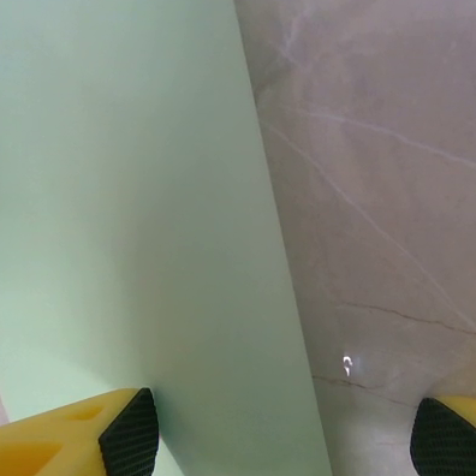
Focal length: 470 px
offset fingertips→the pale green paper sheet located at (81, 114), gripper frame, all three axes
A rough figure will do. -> 4cm left, 5cm up and 2cm forward from the fingertips.
